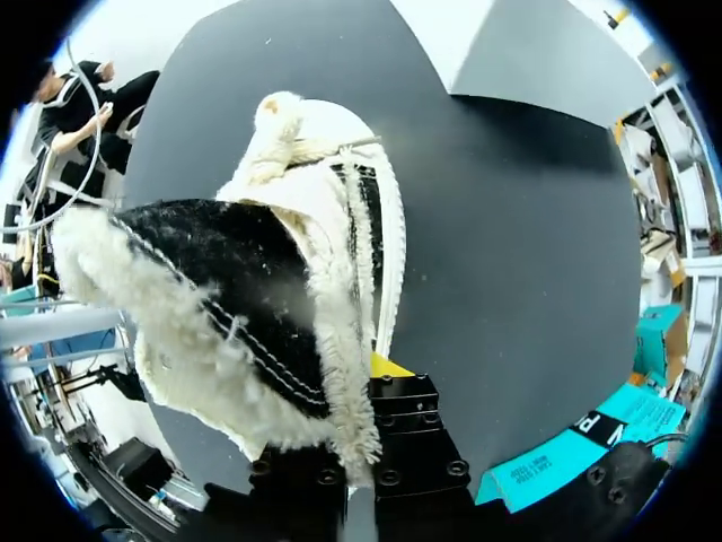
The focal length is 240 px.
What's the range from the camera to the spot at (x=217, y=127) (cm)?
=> It's about 16.4 cm away.
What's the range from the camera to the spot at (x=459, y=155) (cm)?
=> It's about 15.9 cm away.
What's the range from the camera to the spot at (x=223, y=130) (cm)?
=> It's about 16.3 cm away.
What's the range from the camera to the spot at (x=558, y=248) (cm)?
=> It's about 15.6 cm away.
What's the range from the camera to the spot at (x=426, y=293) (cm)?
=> It's about 15.9 cm away.
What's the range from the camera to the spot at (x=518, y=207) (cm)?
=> It's about 15.7 cm away.
